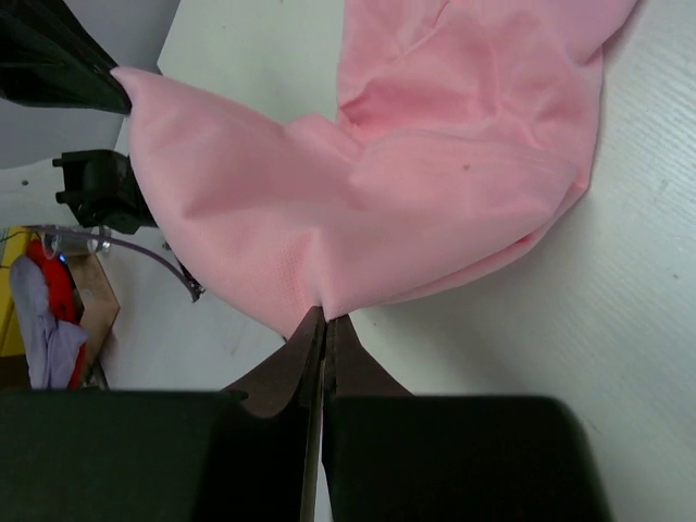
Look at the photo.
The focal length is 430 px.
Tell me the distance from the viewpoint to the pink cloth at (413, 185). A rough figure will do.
26 centimetres

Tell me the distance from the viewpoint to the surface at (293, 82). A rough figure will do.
45 centimetres

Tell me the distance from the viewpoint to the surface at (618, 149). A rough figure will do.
25 centimetres

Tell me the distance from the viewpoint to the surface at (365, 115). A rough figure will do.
35 centimetres

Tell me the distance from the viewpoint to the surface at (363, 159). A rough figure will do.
29 centimetres

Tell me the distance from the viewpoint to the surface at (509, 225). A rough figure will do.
21 centimetres

